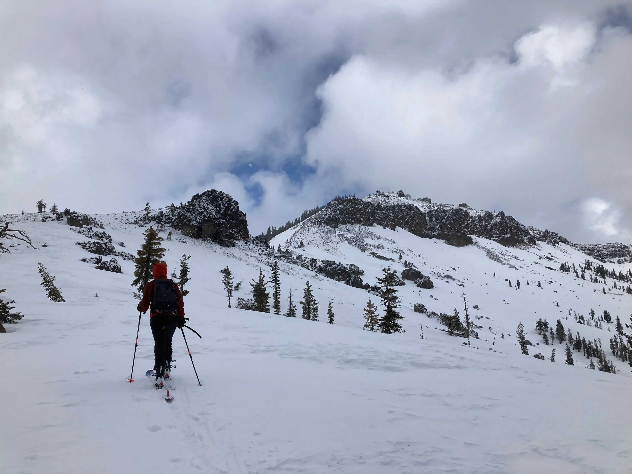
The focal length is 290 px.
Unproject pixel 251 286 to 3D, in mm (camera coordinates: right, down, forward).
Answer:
(-10908, 8388, 49938)

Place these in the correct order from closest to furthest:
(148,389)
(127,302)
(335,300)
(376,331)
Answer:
1. (148,389)
2. (127,302)
3. (376,331)
4. (335,300)

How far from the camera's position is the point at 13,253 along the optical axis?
3416cm

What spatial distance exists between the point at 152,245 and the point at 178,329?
1998cm

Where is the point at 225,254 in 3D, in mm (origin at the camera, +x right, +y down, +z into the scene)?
(-21844, 4139, 70625)

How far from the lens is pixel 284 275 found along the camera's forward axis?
66.1 metres

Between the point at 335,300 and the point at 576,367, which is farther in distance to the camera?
the point at 335,300

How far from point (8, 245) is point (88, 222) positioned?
22.7m

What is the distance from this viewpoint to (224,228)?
79.5 metres

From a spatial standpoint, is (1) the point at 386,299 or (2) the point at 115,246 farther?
(2) the point at 115,246

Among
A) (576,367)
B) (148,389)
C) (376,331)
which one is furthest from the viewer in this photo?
(376,331)

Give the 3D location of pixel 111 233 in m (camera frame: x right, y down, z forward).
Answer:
(-42.34, -0.80, 60.72)

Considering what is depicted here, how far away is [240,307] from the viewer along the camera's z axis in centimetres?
4169

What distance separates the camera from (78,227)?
55406 millimetres

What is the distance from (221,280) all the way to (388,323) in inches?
1356

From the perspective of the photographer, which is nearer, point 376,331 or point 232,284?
point 376,331

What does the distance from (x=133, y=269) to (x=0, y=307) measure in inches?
1491

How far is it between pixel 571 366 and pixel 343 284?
66595 millimetres

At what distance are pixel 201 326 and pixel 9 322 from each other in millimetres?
7301

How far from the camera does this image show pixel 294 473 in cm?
329

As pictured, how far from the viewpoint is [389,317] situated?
30.3 metres

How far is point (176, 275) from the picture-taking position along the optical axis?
1954 inches

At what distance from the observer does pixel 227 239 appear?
79.1m
